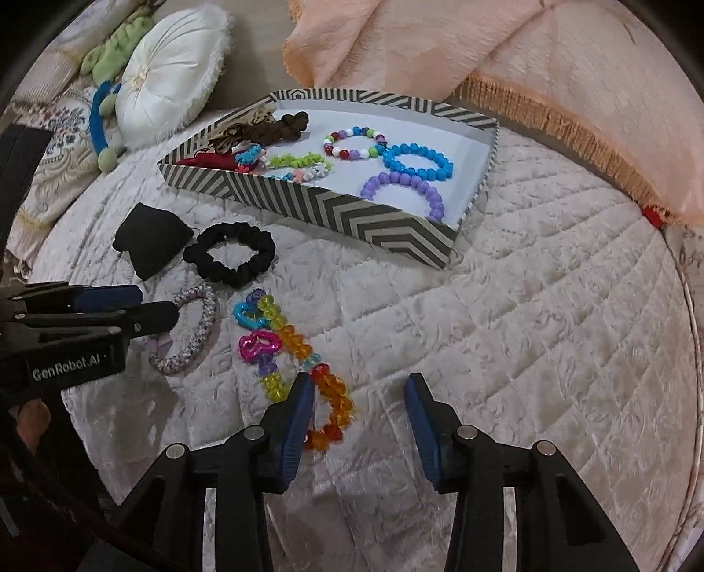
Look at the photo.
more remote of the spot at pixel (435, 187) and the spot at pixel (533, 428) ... the spot at pixel (435, 187)
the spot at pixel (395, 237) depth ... 6 in
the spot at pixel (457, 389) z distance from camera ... 5 in
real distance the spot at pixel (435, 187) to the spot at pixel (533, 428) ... 7 in
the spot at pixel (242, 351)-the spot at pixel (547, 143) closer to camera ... the spot at pixel (242, 351)
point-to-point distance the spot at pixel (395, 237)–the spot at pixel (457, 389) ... 4 in
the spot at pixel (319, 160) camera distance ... 8 in
